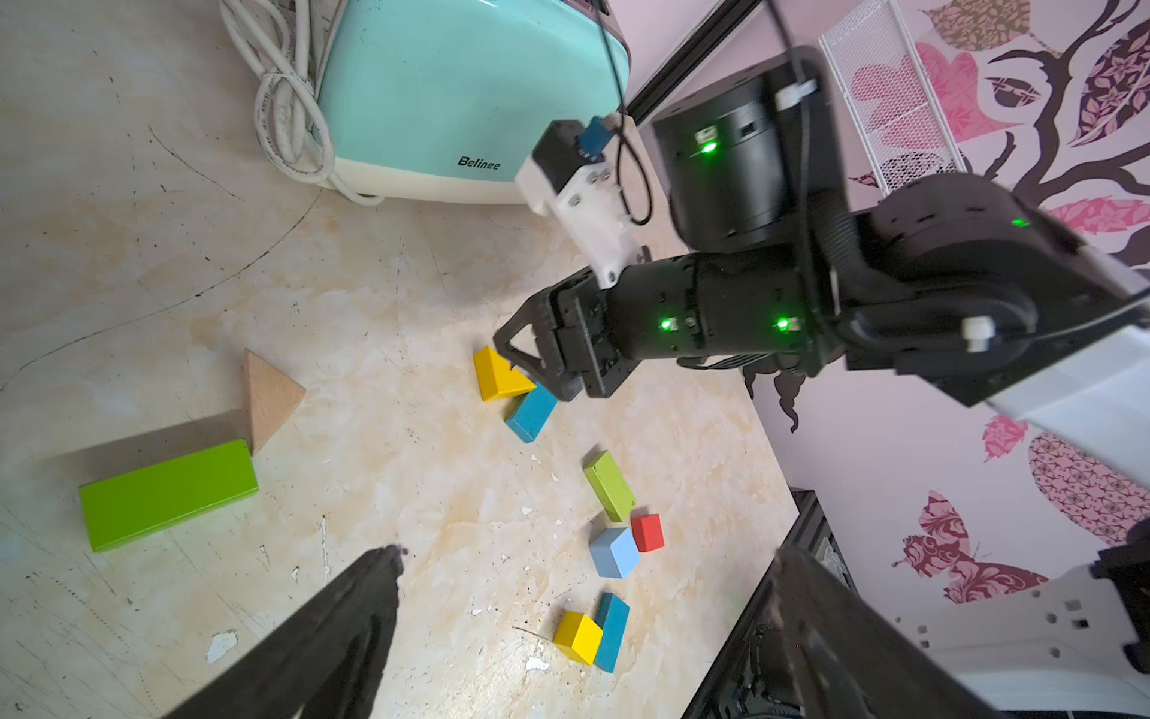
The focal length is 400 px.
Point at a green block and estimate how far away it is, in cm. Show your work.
Position in the image: (145, 500)
Endpoints: (160, 463), (177, 522)
Span in pixels = sqrt((177 - 160)^2 + (522 - 463)^2) = 61 px
Real span: about 2.9 cm
Distance from the camera = focal length * real span / span in pixels = 400 * 2.9 / 61 = 19.0 cm
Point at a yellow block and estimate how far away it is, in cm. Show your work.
Position in the image: (581, 635)
Endpoints: (557, 629), (599, 644)
Span in pixels = sqrt((599 - 557)^2 + (644 - 629)^2) = 45 px
Real span: about 3.5 cm
Distance from the camera = focal length * real span / span in pixels = 400 * 3.5 / 45 = 31.1 cm
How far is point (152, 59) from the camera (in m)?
0.276
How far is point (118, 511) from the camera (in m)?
0.185
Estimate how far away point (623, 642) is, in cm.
37.0
